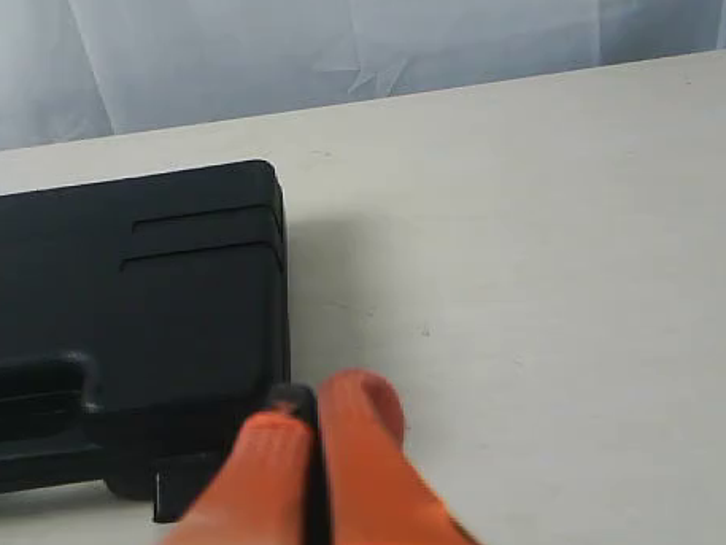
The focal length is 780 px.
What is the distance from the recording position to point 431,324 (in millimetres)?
425

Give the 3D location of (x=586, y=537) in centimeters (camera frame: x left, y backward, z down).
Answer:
(-8.5, -31.2, 10.1)

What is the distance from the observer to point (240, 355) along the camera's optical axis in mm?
335

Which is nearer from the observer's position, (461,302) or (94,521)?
(94,521)

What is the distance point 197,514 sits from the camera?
80 millimetres

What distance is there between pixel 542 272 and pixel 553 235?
1.49 inches

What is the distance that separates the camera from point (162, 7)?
70.8 cm

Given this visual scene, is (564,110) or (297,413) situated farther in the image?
(564,110)

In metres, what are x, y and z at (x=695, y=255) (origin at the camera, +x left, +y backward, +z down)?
(-0.184, -0.449, -0.010)

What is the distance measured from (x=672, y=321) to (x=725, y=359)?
0.033 meters

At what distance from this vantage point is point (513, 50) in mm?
754

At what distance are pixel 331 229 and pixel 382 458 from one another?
16.81 inches

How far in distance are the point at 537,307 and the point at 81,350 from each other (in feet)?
0.766

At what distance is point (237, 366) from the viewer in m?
0.330

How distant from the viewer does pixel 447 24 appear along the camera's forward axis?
0.734 m

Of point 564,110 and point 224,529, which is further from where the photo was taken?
point 564,110

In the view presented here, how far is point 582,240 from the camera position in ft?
1.550
